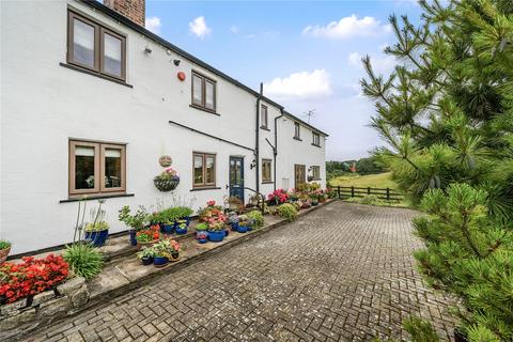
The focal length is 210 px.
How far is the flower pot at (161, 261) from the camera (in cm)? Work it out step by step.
Edges: (153, 260), (168, 261)
True size ≈ 33.9 cm
Size in pixels = sqrt((168 - 153)^2 + (261 - 260)^2) = 15 px
Depth = focal length * true size / size in pixels = 210 * 33.9 / 15 = 474.6 cm
